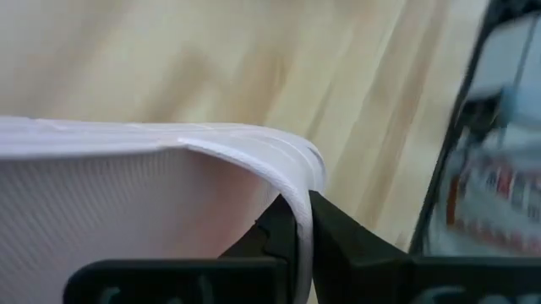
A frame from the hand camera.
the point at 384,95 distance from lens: 30.6 cm
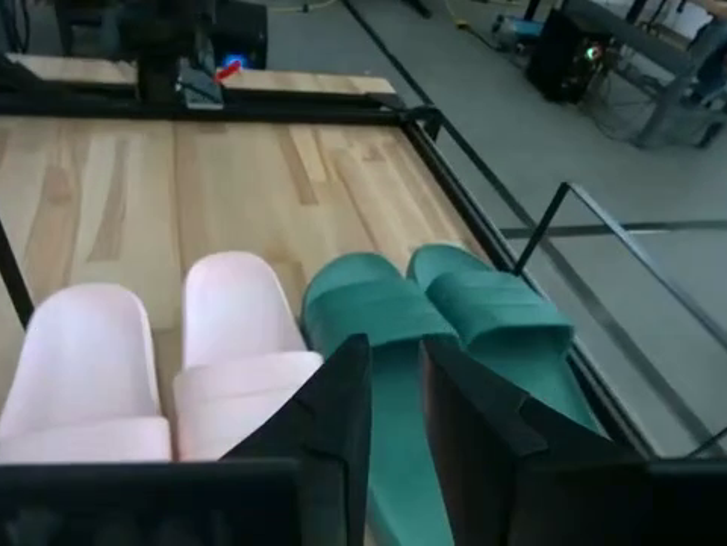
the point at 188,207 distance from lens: 55.6 cm
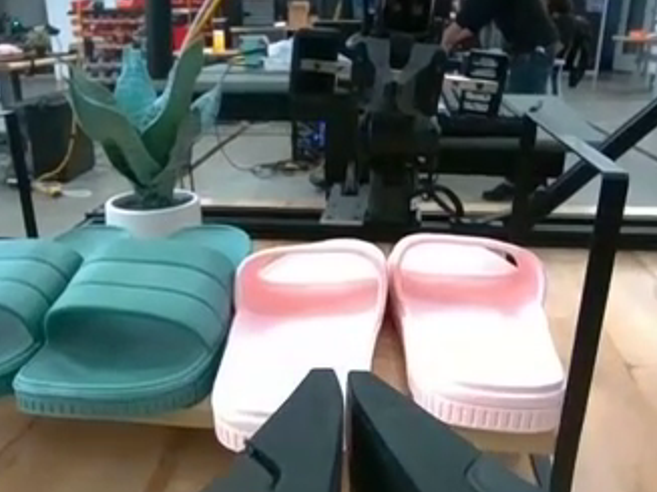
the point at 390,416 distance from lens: 8.5 cm
